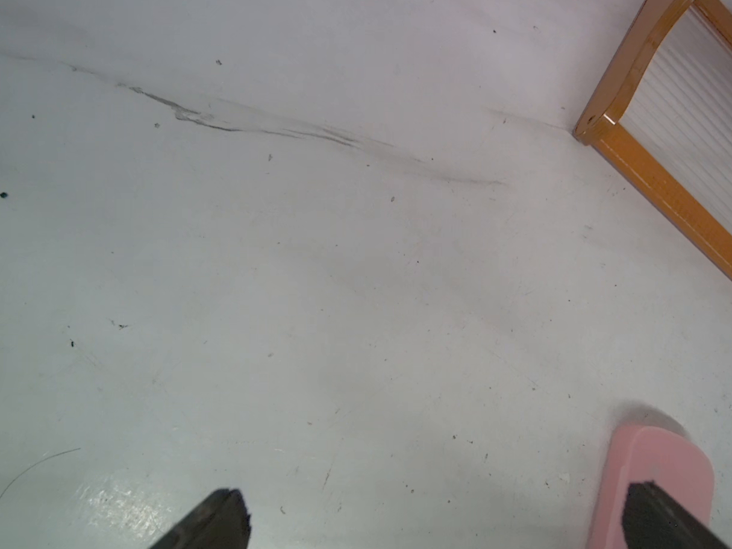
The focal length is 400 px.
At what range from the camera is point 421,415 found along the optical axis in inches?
9.13

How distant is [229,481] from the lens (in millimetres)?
210

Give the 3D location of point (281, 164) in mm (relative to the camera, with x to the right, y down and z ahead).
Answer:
(-45, -57, 232)

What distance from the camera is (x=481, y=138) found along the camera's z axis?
26.0 cm

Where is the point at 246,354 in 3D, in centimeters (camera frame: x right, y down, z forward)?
(-5.9, 3.8, 21.7)

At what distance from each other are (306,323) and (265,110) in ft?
0.370

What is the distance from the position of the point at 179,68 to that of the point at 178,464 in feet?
0.614

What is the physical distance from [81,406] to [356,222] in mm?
153

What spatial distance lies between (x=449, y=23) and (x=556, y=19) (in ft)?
0.298

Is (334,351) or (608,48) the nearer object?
(334,351)

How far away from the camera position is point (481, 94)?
0.865 ft

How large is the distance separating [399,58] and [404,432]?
21.3 centimetres

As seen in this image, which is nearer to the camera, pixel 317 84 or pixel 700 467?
pixel 317 84

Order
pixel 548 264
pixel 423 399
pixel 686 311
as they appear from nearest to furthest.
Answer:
1. pixel 423 399
2. pixel 548 264
3. pixel 686 311

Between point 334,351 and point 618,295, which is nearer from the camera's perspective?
point 334,351

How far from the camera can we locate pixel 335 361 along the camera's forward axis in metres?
0.226

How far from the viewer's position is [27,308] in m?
0.203

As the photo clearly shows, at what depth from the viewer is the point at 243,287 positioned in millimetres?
221

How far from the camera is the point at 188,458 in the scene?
20.8cm

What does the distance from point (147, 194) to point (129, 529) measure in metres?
0.146

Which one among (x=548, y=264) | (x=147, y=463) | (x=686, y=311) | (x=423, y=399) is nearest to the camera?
(x=147, y=463)

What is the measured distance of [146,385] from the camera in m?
0.208

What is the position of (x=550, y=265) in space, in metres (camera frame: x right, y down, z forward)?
(0.126, -0.006, 0.260)
